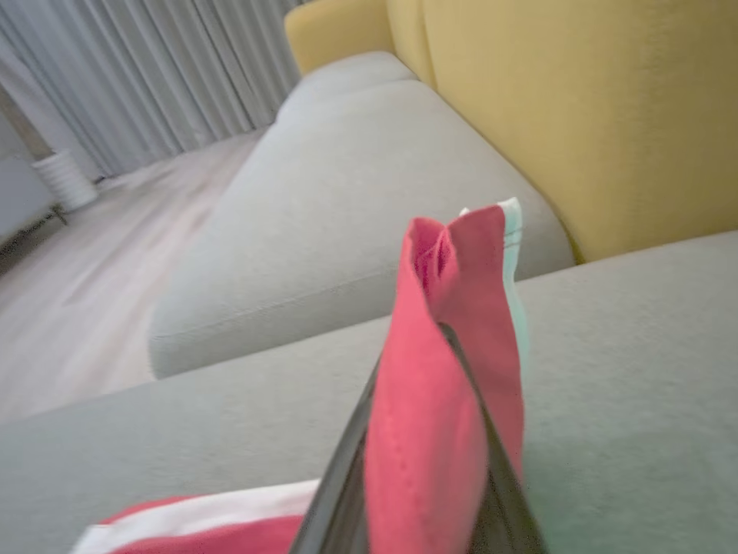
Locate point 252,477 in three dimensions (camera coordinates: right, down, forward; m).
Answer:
(-0.066, 0.115, 0.217)

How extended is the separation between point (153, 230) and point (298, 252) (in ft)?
5.894

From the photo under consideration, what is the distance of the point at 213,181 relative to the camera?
2406 millimetres

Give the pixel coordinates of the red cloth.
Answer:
[456, 270]

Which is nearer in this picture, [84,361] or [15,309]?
[84,361]

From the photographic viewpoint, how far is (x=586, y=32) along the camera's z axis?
13.66 inches

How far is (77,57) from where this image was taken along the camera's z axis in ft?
10.214

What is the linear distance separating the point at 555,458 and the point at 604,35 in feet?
1.183

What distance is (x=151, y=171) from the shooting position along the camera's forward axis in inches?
129.14

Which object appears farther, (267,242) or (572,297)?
(267,242)

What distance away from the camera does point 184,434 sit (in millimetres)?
271

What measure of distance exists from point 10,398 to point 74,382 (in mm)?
234

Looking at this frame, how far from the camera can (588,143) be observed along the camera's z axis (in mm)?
385

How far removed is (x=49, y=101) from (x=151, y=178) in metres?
1.108

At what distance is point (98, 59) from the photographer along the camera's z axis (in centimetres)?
313.0

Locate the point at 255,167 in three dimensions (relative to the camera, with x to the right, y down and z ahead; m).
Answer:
(-0.241, -0.234, 0.878)

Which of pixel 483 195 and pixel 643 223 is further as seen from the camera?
pixel 483 195

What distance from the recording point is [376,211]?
51.0 cm
